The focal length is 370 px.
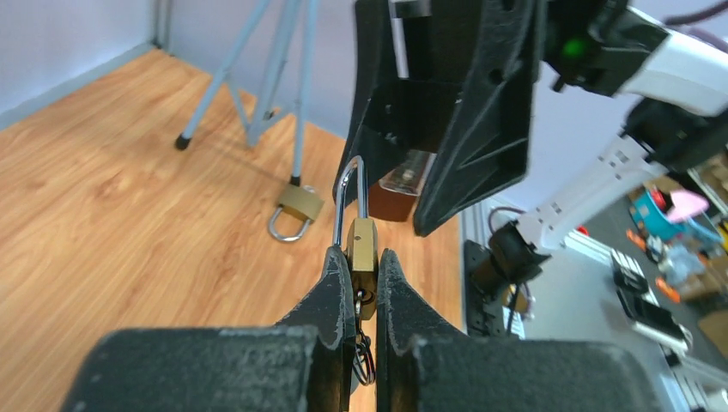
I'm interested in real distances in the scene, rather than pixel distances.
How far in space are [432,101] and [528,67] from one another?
6.3cm

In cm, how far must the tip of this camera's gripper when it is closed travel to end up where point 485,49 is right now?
10.9

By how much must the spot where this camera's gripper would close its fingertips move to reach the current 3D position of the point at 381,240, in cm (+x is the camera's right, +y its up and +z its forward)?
(2.0, -3.7, 50.1)

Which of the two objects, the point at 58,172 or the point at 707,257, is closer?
the point at 58,172

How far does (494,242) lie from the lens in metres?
0.614

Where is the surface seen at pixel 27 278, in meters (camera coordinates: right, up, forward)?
(-0.360, -0.072, 0.385)

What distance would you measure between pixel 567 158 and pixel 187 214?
2.538 ft

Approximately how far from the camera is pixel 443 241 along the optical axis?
724 millimetres

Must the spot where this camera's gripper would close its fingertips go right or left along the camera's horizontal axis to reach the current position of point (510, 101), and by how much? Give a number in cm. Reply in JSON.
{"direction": "right", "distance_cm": 7.4}

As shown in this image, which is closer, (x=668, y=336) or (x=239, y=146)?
(x=239, y=146)

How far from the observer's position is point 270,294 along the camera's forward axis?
0.494 metres

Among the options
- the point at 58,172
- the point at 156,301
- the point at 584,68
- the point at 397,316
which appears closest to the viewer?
the point at 397,316

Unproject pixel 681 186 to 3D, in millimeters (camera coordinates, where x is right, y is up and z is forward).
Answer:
(3128, 230, 3695)

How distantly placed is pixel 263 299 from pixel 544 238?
413 millimetres

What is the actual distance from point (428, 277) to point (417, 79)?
1.514 ft

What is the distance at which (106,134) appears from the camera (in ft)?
1.802

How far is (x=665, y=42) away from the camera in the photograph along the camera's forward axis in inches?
10.97

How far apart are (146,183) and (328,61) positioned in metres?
0.427

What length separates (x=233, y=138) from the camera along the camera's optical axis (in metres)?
0.664

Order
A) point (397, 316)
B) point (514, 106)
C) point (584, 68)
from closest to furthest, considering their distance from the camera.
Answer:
point (397, 316), point (514, 106), point (584, 68)

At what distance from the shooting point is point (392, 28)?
0.210m

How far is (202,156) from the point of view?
60.2 cm

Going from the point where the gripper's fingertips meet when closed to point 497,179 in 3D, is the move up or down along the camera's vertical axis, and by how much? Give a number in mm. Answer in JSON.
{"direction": "up", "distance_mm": 34}

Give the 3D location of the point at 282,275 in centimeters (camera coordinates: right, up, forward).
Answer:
(-12.3, -9.3, 52.1)

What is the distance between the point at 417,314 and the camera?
82mm

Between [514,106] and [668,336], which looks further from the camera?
[668,336]

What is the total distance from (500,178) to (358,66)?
0.105m
